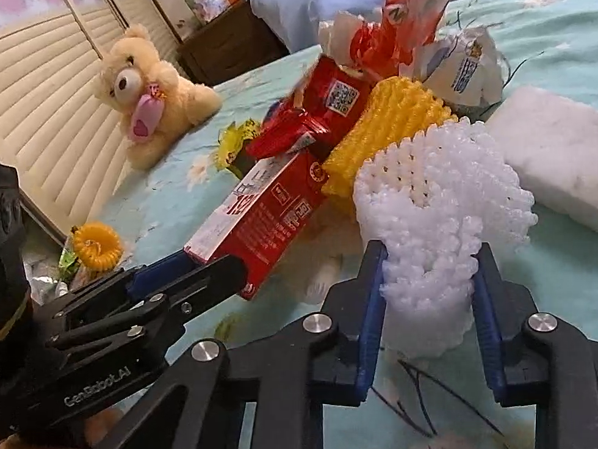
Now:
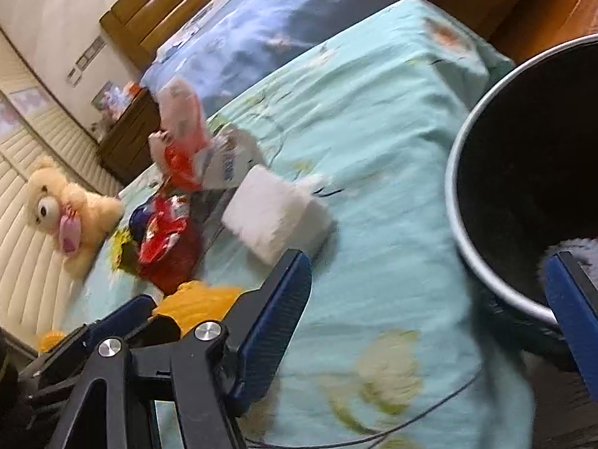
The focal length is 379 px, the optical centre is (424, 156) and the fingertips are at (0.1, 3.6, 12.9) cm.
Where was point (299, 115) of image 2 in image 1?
[532, 48]
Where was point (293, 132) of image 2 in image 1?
[532, 65]
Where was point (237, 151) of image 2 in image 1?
[482, 61]
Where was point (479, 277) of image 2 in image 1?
out of view
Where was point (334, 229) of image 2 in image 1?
out of view
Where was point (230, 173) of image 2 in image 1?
[464, 85]
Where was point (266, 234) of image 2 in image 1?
[593, 171]
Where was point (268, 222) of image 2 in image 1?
[590, 156]
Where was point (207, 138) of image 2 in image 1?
[435, 34]
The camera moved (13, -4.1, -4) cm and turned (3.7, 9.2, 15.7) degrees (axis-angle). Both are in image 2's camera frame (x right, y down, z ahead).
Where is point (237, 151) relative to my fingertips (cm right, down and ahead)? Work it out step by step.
Same point in image 1: (482, 61)
Lens distortion: too large to triangulate
Estimated depth: about 26.8 cm
Right of the camera: about -14.5 cm
Down from the camera: about -0.4 cm
Offset = (right, down, depth) - fingertips = (-14.5, -0.4, 26.8) - (0.1, 3.6, 12.9) = (-14.6, -4.0, 13.9) cm
Between the fingers? no
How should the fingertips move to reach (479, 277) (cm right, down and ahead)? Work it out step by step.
Same point in image 1: out of view, so can't triangulate
Estimated depth: about 16.2 cm
Right of the camera: about 2.5 cm
Down from the camera: about 5.4 cm
Offset = (right, down, depth) - fingertips = (2.5, 5.4, 16.2) - (0.1, 3.6, 12.9) = (2.4, 1.8, 3.3) cm
Between the fingers? no
